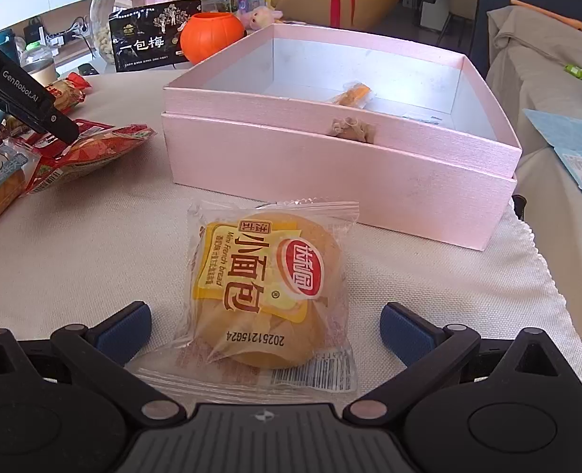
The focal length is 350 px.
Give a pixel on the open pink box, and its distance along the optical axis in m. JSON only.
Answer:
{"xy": [336, 169], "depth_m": 0.179}

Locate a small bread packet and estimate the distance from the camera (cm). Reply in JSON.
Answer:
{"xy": [265, 278], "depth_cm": 12.3}

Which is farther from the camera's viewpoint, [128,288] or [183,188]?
[183,188]

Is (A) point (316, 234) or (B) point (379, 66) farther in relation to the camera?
(B) point (379, 66)

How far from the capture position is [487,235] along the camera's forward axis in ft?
0.57

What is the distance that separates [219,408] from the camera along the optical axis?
56mm

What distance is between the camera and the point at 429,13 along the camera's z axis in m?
3.23

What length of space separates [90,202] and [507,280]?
253mm

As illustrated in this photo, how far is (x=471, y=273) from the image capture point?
6.63 inches

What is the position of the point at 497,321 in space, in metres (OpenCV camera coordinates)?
(0.099, 0.041, 0.145)

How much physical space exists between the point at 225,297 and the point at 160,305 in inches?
2.06

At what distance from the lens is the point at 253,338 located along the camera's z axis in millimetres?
111

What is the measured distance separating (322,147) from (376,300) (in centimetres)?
7.9

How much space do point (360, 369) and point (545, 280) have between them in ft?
0.40

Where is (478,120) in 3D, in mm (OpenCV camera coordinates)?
(140, -83, 224)

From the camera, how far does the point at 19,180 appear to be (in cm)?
19.9

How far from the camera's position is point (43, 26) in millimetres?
1442

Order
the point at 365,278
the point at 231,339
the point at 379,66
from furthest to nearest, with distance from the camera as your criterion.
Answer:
the point at 379,66, the point at 365,278, the point at 231,339

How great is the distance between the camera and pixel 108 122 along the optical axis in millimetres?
283
